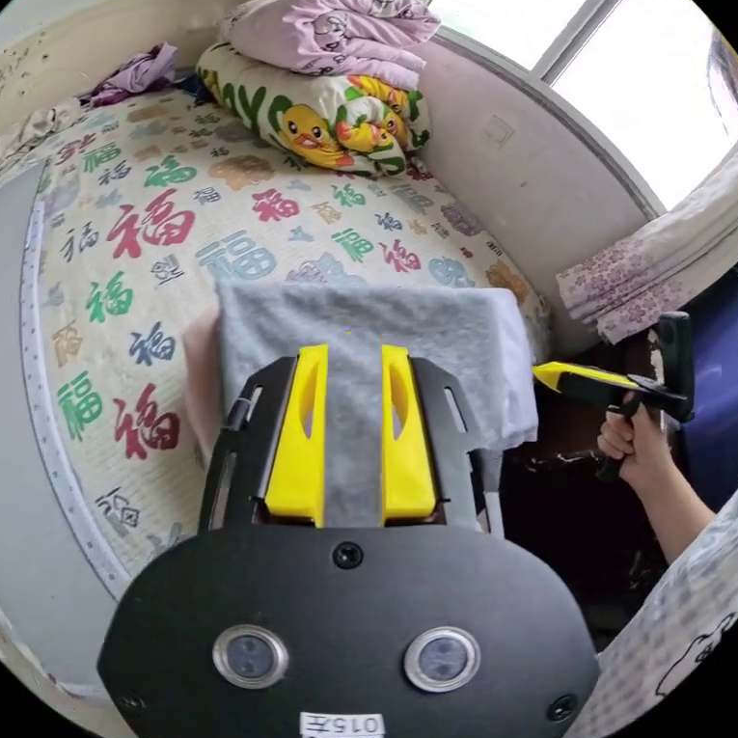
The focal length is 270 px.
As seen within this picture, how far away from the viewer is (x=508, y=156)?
2.354 ft

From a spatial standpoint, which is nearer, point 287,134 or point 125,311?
point 125,311

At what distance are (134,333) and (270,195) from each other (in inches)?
19.11

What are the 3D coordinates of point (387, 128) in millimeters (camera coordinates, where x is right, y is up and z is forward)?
(71, 786, 671)

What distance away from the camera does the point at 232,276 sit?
1.428 ft

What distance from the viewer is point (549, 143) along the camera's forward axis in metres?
0.59

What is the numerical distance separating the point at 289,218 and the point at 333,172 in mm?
358

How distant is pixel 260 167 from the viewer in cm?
62.6

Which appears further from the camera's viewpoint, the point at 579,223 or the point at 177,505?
the point at 579,223

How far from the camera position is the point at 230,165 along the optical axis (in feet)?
1.92

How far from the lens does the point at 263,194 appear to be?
0.57 metres

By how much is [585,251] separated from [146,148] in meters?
1.55

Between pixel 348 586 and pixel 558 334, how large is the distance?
1.17 m

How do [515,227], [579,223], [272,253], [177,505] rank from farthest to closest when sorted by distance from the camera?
[515,227] > [579,223] > [272,253] > [177,505]

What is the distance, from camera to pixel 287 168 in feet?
2.19

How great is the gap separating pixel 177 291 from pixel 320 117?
60.0cm

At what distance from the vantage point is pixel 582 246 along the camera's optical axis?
0.70 m

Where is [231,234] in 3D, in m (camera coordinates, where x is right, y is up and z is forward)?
(-0.288, 0.275, 0.474)

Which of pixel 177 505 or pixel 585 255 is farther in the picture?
pixel 585 255

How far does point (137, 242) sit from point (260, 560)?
625mm

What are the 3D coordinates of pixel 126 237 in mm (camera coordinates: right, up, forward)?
(-501, 259, 374)

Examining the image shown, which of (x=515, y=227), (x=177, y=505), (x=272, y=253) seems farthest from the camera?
(x=515, y=227)

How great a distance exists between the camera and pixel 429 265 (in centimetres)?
67.2
